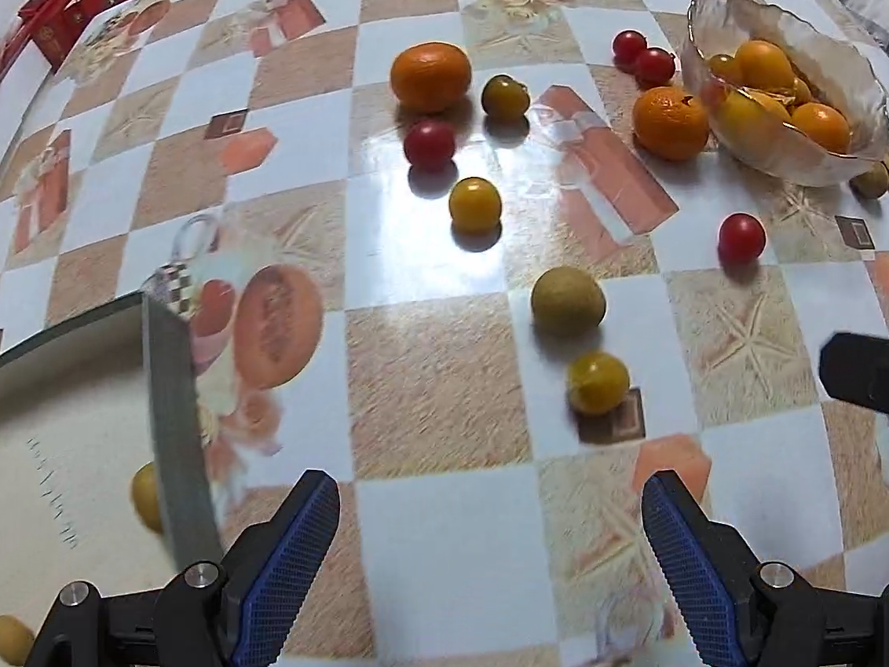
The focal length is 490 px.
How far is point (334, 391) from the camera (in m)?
0.17
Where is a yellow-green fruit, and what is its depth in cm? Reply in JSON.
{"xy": [566, 302], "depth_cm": 16.2}
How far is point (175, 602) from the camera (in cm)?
6.2
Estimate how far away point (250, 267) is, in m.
0.19
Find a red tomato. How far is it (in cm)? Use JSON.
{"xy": [741, 237], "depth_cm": 17.9}
